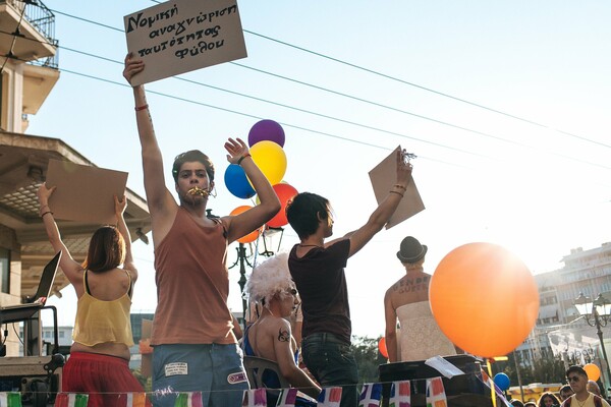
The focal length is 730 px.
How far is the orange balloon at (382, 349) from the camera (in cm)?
1037.9
